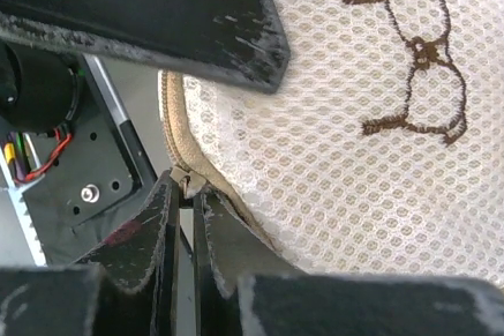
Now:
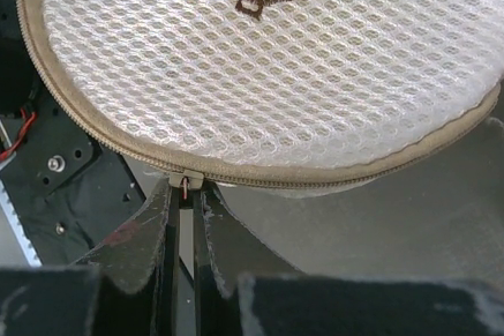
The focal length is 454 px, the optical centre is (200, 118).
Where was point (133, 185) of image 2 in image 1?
hidden
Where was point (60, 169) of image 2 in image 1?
[94, 199]
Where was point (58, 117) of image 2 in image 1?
[97, 141]
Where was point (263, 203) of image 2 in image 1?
hidden
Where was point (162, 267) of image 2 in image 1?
on the gripper
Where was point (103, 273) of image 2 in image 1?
on the gripper
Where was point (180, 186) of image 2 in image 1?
on the gripper
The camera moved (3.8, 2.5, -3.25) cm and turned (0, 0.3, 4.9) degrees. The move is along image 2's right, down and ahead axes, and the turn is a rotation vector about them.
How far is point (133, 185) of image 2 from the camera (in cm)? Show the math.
Match in image 1: hidden, so can't triangulate
Depth ≈ 34.3 cm
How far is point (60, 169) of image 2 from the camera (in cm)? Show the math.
Match in image 1: (94, 199)
Lens distortion: small
Without the rotation = (94, 199) rotated by (0, -0.3, -4.9) degrees = (99, 208)
Parallax in x = 99 - 60 = 39 px
Pixels from centre = 99 - 200 = -101 px
Depth = (focal length × move right - pixels from centre × move ahead) / parallax = (454 × 3.8 - (-101) × (-3.25)) / 39 = (1725.2 - 328.25) / 39 = 1396.95 / 39 = 35.8 cm
